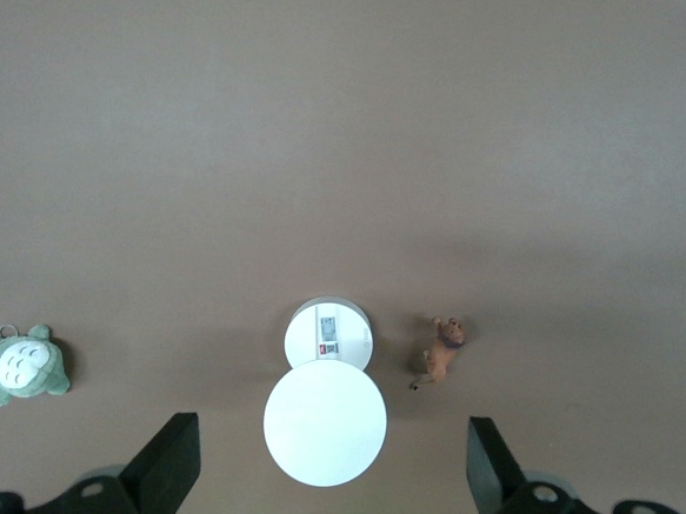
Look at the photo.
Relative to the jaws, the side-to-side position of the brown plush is 0.121 m to the right.
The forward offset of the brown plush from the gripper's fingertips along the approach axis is 0.407 m.
